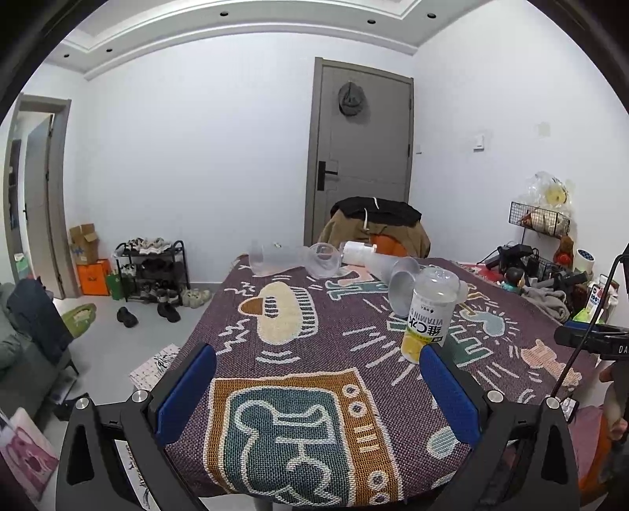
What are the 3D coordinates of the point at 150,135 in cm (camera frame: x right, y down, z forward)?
(-137.0, -113.8, 140.6)

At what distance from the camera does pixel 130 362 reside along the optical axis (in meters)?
1.06

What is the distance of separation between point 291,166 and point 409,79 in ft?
4.42

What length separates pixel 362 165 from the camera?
5.807ft

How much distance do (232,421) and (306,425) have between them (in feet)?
0.25

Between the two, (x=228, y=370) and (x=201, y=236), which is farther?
(x=201, y=236)

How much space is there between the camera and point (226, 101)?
1.43 meters

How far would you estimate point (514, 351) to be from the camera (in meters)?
0.30

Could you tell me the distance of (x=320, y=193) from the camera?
181.0cm

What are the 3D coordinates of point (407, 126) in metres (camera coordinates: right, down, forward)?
(0.769, -1.243, 1.674)

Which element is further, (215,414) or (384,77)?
(384,77)

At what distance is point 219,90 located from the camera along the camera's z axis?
1.38 m

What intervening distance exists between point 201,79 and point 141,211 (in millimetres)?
1219

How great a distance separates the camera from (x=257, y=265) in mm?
568

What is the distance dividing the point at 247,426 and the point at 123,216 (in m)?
2.26

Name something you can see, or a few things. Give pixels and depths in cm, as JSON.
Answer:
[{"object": "frosted jug", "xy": [271, 258], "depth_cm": 56.6}, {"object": "yellow lemon label", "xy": [429, 315], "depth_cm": 27.5}]

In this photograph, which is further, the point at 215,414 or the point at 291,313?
the point at 291,313

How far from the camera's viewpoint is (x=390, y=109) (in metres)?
1.60
